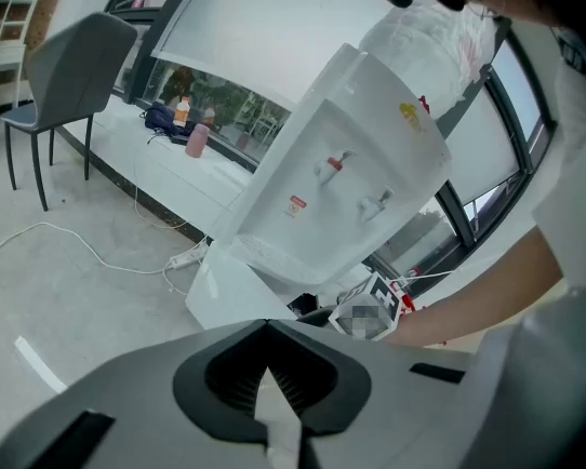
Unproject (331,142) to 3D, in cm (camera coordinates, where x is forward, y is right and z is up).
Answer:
(24.8, 6.5, 15.0)

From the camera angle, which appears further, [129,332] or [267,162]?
[129,332]

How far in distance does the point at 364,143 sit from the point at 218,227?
0.66 metres

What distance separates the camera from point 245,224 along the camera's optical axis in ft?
1.08

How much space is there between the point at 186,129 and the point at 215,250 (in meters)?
0.81

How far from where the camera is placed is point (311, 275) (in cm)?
39.2

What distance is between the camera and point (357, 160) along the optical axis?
0.26 metres

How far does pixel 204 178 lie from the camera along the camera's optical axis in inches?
23.60

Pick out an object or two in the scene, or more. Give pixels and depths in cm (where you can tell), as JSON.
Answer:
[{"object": "grey chair", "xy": [68, 71]}, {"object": "dispenser", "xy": [349, 168], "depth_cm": 27.9}, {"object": "power strip", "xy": [186, 256], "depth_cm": 64.3}]

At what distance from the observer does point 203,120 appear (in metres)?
0.82

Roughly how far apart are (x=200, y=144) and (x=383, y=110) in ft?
2.26

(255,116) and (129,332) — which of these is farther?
(255,116)

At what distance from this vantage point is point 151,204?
664mm

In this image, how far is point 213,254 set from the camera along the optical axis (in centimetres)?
35.6

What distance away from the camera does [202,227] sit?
0.71 meters

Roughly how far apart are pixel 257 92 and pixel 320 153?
796 mm

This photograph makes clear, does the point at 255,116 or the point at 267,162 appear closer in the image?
the point at 267,162

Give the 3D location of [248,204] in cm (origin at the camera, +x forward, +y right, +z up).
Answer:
(28.8, -8.1, 5.5)
